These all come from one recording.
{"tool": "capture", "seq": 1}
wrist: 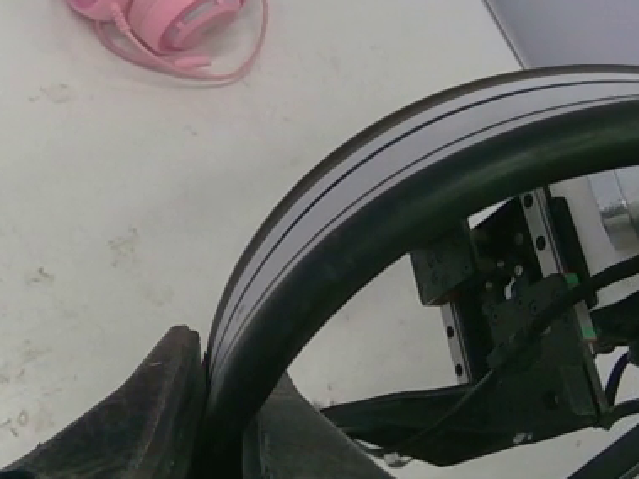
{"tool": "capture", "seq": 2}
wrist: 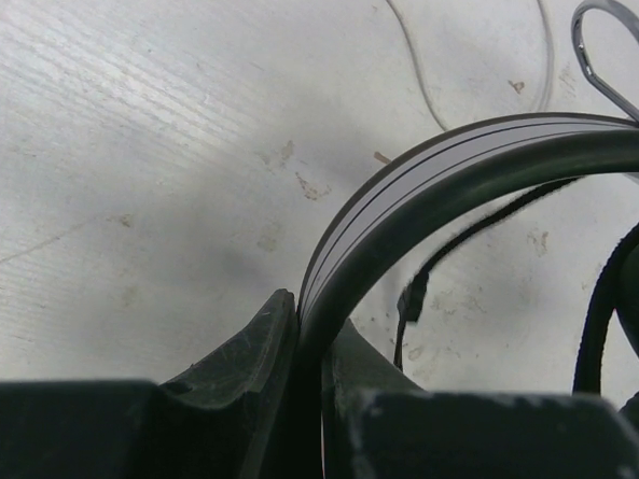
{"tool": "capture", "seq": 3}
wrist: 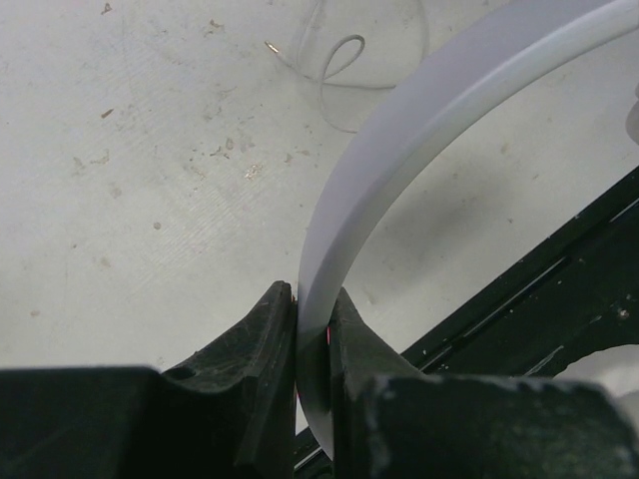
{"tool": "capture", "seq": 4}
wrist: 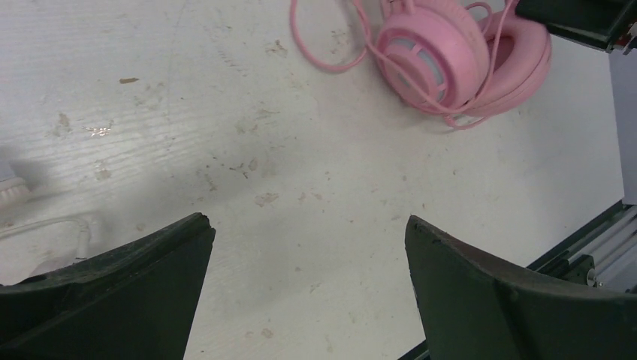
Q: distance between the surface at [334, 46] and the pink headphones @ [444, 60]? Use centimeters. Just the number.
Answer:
10.7
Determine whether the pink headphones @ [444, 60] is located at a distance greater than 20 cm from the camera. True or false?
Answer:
true
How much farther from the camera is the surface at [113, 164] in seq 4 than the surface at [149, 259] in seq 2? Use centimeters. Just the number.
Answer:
3.6
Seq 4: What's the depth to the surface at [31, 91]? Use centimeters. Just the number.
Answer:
21.5
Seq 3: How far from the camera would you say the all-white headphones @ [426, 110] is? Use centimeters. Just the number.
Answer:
8.8
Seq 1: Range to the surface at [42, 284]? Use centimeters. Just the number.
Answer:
53.6
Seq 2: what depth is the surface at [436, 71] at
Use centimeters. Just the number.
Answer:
23.7
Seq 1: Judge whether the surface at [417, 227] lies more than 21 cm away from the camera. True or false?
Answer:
false
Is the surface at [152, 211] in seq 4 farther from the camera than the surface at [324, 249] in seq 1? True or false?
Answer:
true
